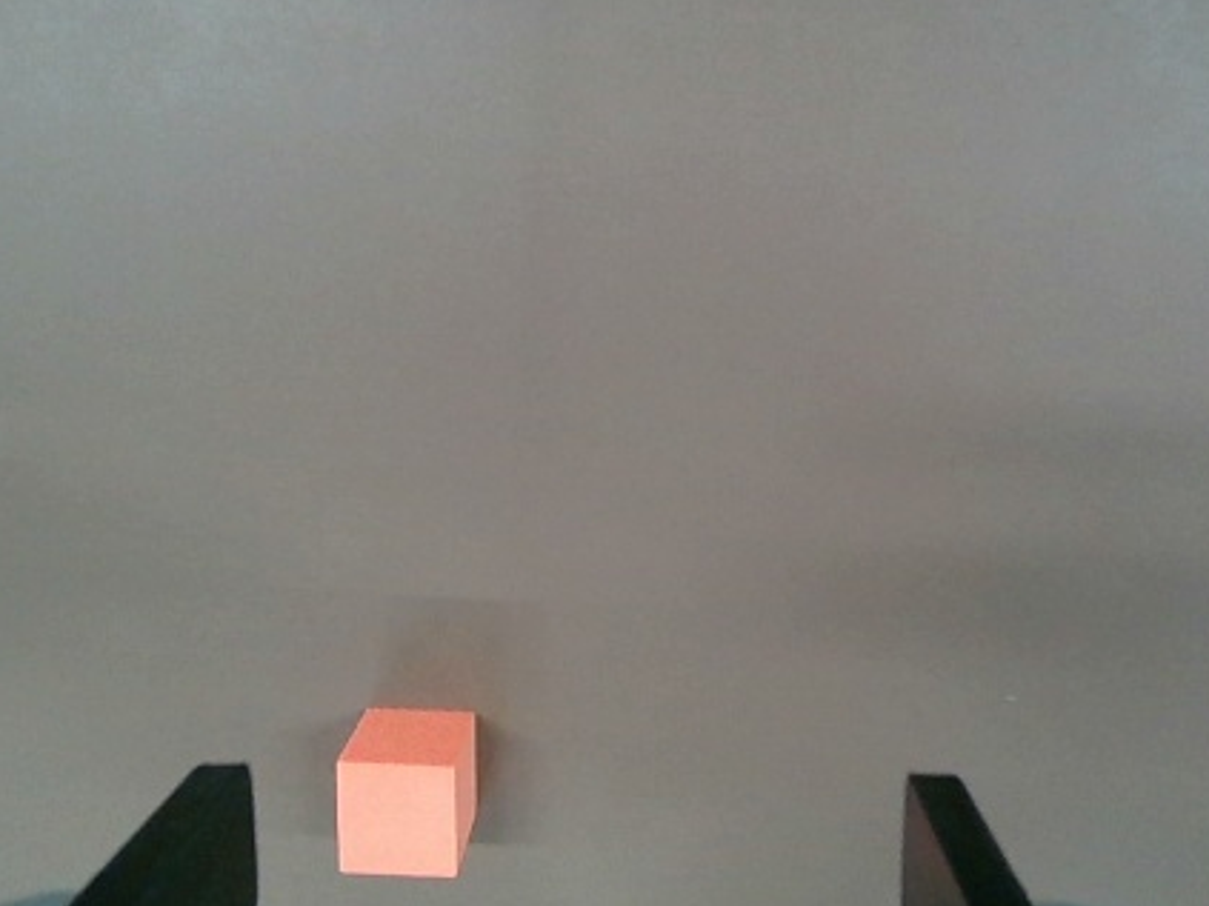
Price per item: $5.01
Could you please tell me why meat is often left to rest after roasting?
Resting lets the juices settle back through the meat, so it stays moist when carved.
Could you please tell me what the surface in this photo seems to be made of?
Possibly smooth metal or plastic
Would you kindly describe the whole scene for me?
The view looks down on a plain, smooth grey surface with soft shadows. A small orange-pink cube sits toward the lower left, and the dark fingers of a gripper reach in from the bottom on both sides. The rest of the surface is almost empty.
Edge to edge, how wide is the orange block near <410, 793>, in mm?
73 mm
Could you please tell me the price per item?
The price per item is $5.01.
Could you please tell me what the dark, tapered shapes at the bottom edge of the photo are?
The gripper's fingers
